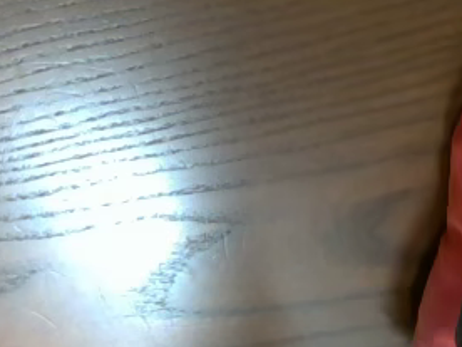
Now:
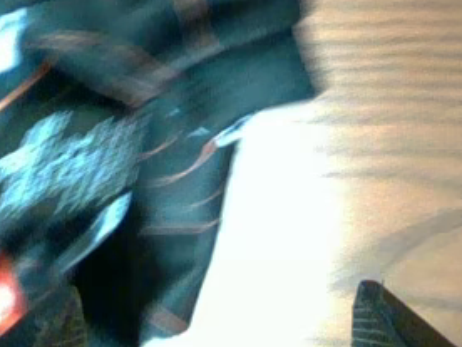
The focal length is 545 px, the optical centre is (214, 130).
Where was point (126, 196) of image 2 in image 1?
out of view
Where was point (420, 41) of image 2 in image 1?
[111, 116]
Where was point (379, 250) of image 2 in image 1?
[155, 280]
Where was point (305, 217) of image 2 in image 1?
[82, 266]
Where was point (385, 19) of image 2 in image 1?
[75, 107]
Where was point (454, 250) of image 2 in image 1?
[218, 267]
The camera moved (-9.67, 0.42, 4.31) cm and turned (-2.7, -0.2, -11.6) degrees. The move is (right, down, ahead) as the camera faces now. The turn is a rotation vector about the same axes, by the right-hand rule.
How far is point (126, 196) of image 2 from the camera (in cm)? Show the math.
Same point in image 1: out of view, so can't triangulate
Depth by eye: about 17.4 cm
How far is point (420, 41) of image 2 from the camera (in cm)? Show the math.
Same point in image 1: (111, 116)
Lens distortion: small
Corrected for the turn = (111, 116) rotated by (2.7, 0.2, 11.6) degrees = (120, 70)
Disparity in x = 120 - 420 = -300 px
Pixels from centre = 120 - 214 = -94 px
Depth = (focal length * move right - pixels from centre * move ahead) / disparity = (545 * (-9.67) - (-94) * 4.31) / (-300) = (-5270.15 - (-405.14)) / (-300) = -4865.01 / (-300) = 16.2 cm
